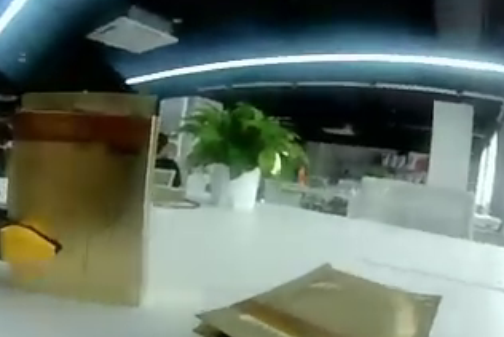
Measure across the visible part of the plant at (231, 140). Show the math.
True span: about 29.5 cm
Edges: (196, 142), (297, 137)
Span in the image = sqrt((297 - 196)^2 + (142 - 137)^2) = 101 px
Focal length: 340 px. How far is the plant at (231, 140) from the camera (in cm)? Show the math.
Distance from the camera = focal length * true span / span in the image = 340 * 29.5 / 101 = 99.3 cm
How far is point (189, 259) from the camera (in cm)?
42.0
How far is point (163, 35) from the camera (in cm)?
355.7
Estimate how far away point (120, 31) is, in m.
3.34
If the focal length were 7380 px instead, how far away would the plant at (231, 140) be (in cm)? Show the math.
Distance from the camera = focal length * true span / span in the image = 7380 * 29.5 / 101 = 2155.5 cm
